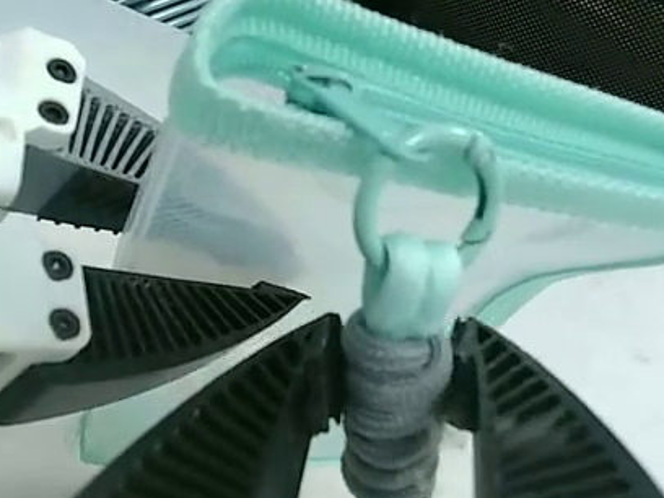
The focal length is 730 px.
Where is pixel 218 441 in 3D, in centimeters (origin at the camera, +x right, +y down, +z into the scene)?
(-1.5, 2.6, 10.1)

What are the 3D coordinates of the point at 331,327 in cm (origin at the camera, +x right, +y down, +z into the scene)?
(0.0, 1.4, 13.1)

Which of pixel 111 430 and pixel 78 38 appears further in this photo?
pixel 78 38

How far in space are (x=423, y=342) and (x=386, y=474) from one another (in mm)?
25

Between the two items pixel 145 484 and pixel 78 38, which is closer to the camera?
pixel 145 484

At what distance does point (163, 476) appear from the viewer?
94 millimetres

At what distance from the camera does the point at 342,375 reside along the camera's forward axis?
0.429ft

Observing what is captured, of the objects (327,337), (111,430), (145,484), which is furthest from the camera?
(111,430)

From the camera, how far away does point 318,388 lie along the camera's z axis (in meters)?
0.12

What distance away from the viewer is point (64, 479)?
1.043ft

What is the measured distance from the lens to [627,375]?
15.61 inches

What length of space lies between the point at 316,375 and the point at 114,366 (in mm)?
77

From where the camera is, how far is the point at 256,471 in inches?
3.83

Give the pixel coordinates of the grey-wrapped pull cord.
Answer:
[393, 436]

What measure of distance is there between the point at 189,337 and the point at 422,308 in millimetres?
92

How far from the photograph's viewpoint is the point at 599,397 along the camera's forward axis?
38.2 centimetres

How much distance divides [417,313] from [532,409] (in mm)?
27

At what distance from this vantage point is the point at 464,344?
0.424 feet
